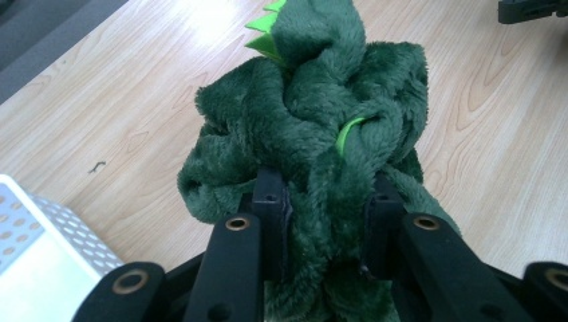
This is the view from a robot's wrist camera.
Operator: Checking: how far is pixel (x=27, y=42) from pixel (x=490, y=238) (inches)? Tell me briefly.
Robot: 67.2 inches
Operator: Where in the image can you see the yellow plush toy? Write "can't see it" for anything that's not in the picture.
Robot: can't see it
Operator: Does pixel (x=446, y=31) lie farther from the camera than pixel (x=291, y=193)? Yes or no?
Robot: yes
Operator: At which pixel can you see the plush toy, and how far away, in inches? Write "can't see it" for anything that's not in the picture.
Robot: (x=315, y=126), 3.1 inches
